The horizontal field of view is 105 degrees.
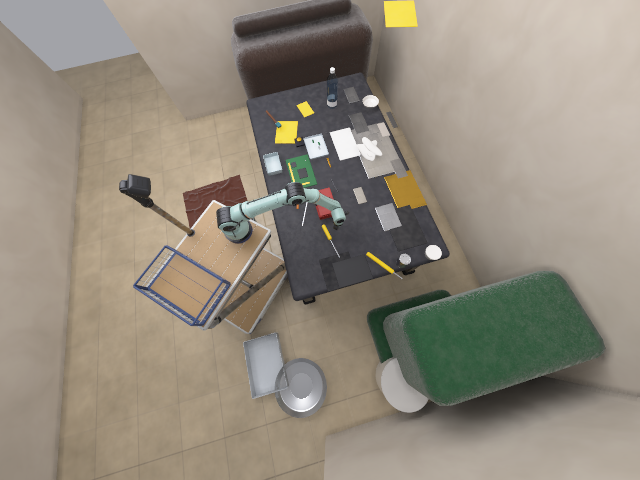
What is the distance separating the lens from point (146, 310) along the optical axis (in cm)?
239.9

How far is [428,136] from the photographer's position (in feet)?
8.252

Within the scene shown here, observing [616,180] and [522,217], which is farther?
[522,217]

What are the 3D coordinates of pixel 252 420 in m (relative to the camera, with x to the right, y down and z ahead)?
(-0.561, 1.500, 2.060)

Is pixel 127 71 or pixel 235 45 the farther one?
pixel 127 71

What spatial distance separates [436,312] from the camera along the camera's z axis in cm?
149.8

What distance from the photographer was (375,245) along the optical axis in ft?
5.771

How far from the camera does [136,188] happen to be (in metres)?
1.056

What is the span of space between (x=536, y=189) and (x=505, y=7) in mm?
1080

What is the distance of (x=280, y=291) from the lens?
2411 millimetres

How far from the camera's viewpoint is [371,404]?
2.066 meters

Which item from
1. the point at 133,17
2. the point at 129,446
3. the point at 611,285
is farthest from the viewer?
the point at 133,17

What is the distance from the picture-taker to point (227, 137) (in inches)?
121.24

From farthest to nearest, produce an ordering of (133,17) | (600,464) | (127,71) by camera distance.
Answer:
1. (127,71)
2. (133,17)
3. (600,464)

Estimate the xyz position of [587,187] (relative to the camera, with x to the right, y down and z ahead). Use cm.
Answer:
(139.0, -27.3, 128.8)

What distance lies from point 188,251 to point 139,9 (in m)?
2.261

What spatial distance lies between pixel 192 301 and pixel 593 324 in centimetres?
233.4

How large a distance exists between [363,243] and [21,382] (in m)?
2.847

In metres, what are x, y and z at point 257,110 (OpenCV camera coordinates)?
(-0.562, -1.165, 2.230)

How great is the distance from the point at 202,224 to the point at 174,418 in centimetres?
173.4

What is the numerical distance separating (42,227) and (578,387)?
179.19 inches

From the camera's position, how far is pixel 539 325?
144.2 cm

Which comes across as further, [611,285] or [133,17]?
[133,17]
